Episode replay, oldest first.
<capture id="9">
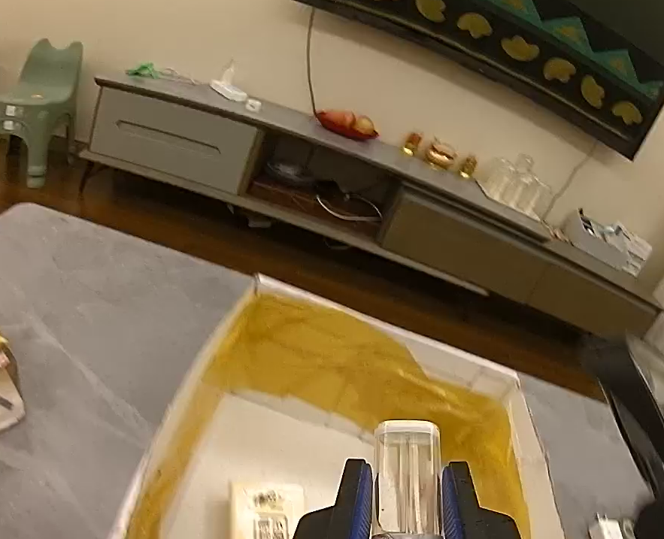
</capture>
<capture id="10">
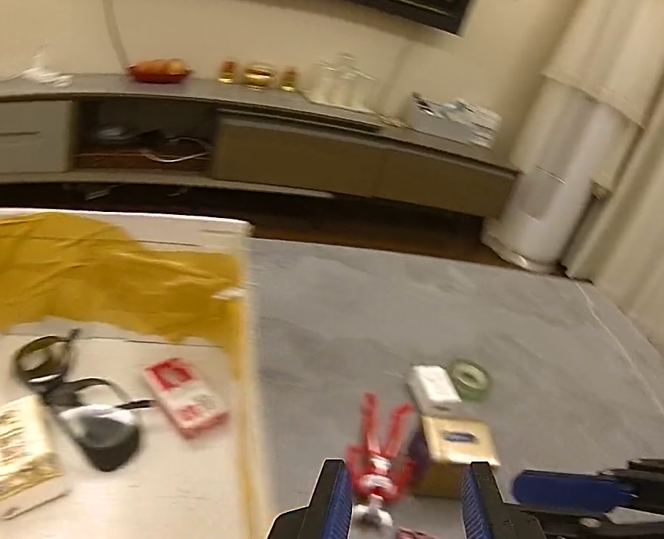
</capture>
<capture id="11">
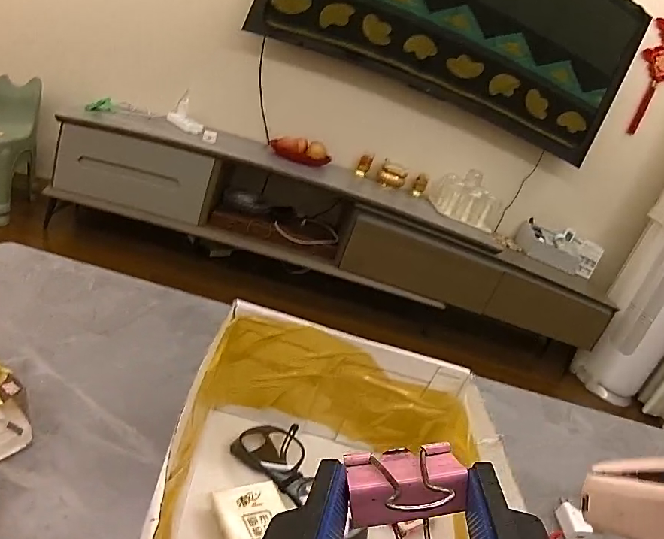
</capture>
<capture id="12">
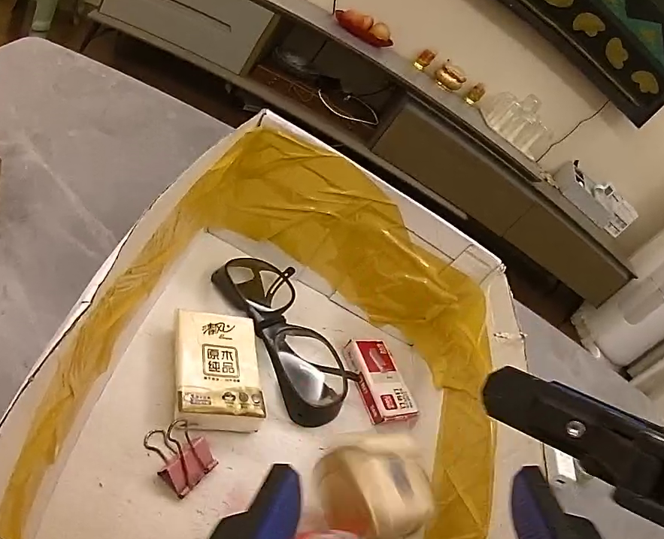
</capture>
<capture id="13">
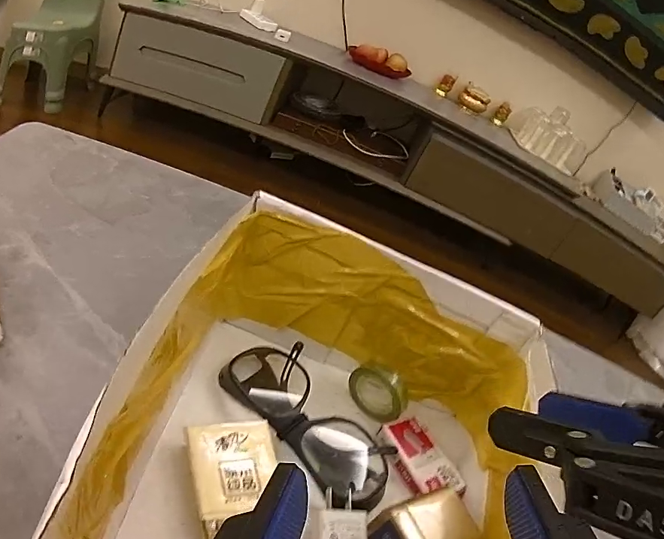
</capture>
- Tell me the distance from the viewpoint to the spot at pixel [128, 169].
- The spot at pixel [128, 169] is at a depth of 0.49 m.
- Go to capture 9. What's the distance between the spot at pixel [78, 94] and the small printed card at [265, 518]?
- The spot at pixel [78, 94] and the small printed card at [265, 518] sit about 2.01 m from each other.
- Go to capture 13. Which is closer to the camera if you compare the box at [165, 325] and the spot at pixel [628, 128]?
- The box at [165, 325] and the spot at pixel [628, 128] differ in depth, and the closer of them is the box at [165, 325].
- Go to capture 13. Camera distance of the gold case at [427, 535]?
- The gold case at [427, 535] has a depth from the camera of 0.23 m.
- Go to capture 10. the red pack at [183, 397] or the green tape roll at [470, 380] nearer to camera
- The red pack at [183, 397] and the green tape roll at [470, 380] differ in depth, and the closer of them is the red pack.
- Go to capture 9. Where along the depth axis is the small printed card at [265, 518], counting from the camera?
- Measured from the camera, the small printed card at [265, 518] is 0.27 m away.
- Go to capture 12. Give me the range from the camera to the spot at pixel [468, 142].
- The distance from the camera to the spot at pixel [468, 142] is 1.44 m.
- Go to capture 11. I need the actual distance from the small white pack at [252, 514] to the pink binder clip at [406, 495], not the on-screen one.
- The distance from the small white pack at [252, 514] to the pink binder clip at [406, 495] is 0.24 m.
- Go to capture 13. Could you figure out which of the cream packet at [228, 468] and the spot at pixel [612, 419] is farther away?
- Between the spot at pixel [612, 419] and the cream packet at [228, 468], the one that lies farther from the camera is the cream packet at [228, 468].
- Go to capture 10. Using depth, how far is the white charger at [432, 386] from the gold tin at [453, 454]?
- Taking depth into account, the white charger at [432, 386] and the gold tin at [453, 454] are 0.10 m apart.
